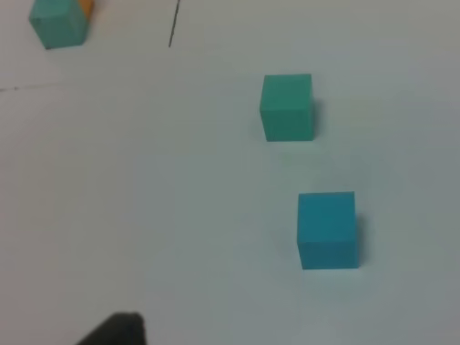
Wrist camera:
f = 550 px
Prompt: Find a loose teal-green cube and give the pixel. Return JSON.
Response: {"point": [289, 107]}

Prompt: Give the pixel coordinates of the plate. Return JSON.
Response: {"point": null}

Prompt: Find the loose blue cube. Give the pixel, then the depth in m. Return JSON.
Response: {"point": [327, 230], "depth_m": 0.350}

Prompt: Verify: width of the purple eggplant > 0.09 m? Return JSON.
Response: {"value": null}

